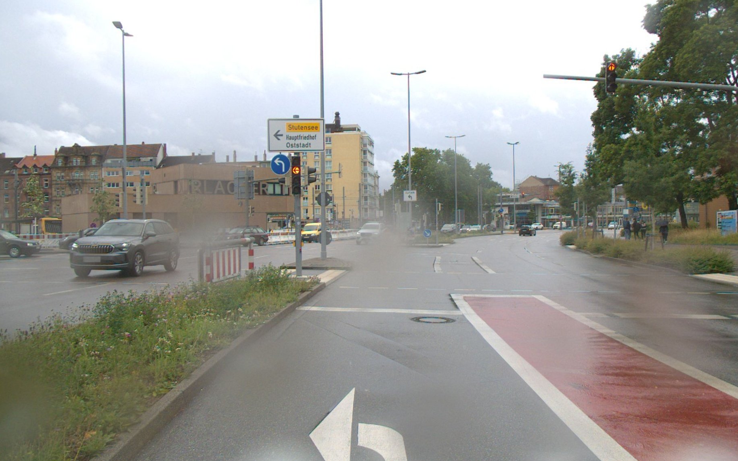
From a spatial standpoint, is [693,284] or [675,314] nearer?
[675,314]

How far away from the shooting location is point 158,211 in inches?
2499

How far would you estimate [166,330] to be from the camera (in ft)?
24.0

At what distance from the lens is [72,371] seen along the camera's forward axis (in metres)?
4.28

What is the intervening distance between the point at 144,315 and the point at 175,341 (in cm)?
175

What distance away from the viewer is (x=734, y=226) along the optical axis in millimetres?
41042

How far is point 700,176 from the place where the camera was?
4843 centimetres

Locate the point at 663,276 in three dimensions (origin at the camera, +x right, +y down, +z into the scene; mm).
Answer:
(9169, 1372, 20245)

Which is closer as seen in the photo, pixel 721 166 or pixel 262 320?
pixel 262 320

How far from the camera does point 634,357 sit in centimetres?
774

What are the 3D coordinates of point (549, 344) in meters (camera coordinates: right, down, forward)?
(2.37, 1.43, 8.55)

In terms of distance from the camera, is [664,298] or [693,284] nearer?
[664,298]

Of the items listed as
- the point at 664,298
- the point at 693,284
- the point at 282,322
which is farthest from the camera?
the point at 693,284

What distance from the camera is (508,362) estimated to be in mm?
7279

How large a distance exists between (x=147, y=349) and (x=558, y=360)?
4534mm

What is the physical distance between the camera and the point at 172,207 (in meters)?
64.3

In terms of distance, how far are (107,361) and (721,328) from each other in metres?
8.73

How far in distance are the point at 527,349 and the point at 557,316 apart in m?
3.33

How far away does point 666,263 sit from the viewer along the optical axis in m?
24.9

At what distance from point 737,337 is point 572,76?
36.2ft

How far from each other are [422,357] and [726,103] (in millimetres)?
48825

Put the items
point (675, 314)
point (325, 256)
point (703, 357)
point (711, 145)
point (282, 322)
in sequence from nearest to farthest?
point (703, 357) → point (282, 322) → point (675, 314) → point (325, 256) → point (711, 145)

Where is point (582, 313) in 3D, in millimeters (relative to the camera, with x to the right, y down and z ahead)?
(3812, 1413, 11604)
